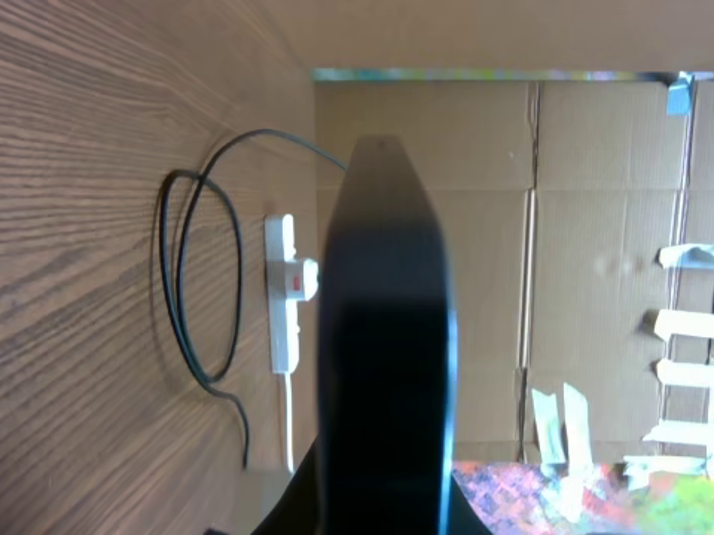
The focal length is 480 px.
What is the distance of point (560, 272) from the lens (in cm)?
99.1

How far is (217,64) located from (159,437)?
0.32 m

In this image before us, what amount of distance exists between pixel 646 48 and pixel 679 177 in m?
0.30

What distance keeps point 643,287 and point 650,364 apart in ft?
0.57

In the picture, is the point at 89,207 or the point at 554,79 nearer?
the point at 89,207

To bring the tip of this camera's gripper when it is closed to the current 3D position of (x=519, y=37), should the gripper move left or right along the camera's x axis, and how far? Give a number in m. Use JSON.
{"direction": "right", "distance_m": 0.248}

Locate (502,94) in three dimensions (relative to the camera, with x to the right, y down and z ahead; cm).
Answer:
(29.0, -34.5, 94.7)

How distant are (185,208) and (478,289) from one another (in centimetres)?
74.7

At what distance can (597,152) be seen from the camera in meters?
0.95

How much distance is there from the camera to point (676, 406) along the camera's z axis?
3.337ft

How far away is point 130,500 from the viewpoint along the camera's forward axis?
297 mm

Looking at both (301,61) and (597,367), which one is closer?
(301,61)

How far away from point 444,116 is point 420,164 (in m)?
0.10

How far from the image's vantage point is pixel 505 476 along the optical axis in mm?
1075

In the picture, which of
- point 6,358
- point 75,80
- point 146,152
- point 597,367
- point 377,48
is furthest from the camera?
point 597,367

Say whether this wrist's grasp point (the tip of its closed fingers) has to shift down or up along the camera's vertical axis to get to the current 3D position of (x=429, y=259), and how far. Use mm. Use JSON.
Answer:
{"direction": "up", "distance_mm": 35}

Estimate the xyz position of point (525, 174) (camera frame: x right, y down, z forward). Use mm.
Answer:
(344, -189, 965)

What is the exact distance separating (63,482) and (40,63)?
0.20 meters

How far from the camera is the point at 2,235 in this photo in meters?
0.20

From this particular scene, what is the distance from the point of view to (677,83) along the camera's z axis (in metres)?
0.91

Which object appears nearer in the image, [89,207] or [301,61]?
[89,207]

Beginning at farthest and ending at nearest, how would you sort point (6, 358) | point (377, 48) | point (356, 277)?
point (377, 48) > point (6, 358) > point (356, 277)

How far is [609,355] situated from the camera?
39.81 inches

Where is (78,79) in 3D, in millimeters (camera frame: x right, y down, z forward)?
(-143, -96, 253)

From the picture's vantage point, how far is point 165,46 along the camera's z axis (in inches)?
13.63

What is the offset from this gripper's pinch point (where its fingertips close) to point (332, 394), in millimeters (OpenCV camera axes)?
(-7, -19, -38)

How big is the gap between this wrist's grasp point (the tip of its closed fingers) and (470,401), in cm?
102.2
